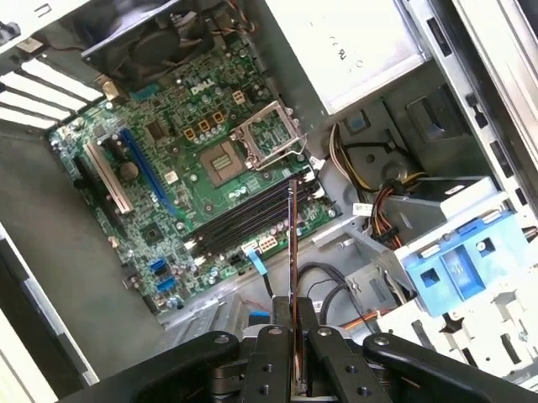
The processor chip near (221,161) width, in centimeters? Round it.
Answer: ~4 centimeters
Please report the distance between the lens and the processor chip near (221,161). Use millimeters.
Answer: ~371 millimeters
